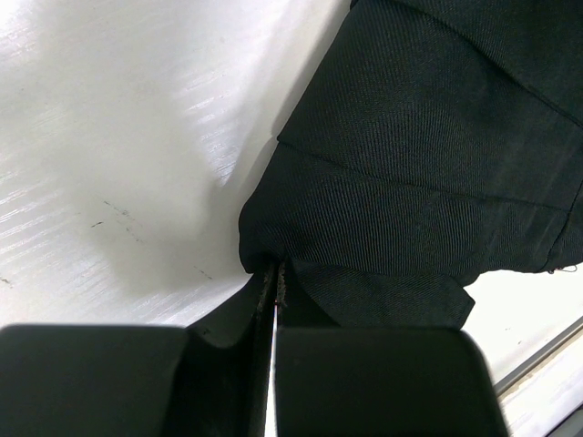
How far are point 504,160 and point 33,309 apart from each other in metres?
0.206

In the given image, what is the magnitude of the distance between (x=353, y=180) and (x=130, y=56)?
0.274 feet

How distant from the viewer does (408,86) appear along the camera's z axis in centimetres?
12.9

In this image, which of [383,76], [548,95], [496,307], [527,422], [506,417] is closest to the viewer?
[383,76]

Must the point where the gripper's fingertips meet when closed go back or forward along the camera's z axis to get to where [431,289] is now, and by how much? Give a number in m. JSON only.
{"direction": "forward", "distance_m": 0.038}

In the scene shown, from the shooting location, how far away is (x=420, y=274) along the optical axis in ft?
0.589

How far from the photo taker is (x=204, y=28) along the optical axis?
0.102 m

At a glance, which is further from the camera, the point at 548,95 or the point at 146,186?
the point at 548,95

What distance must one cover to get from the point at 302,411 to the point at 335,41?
118mm

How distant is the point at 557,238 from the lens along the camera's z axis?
23.2 centimetres

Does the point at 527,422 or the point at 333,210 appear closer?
the point at 333,210

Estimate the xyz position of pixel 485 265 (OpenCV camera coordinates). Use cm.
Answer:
(11.0, 2.5, 20.3)

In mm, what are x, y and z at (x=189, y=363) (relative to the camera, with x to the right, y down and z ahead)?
(-10, 14, 35)

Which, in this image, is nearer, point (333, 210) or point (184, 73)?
point (184, 73)

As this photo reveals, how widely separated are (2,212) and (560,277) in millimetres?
353

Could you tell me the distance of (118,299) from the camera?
0.130 m

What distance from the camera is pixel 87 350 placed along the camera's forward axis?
33mm

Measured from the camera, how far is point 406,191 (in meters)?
0.149

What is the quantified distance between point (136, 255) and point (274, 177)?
0.184 ft

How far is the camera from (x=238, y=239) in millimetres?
141

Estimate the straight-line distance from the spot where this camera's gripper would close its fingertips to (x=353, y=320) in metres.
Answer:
0.051

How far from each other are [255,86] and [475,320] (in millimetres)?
230

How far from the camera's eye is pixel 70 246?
0.114 metres

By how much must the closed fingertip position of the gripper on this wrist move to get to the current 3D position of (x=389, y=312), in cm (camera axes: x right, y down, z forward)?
(5.5, 2.9, 2.9)

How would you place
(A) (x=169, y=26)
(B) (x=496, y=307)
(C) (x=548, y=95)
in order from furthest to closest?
(B) (x=496, y=307) → (C) (x=548, y=95) → (A) (x=169, y=26)

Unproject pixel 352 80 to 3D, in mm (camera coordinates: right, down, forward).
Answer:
(21, -48, 121)

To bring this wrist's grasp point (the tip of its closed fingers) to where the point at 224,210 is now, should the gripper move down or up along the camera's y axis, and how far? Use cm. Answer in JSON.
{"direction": "up", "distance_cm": 2.1}
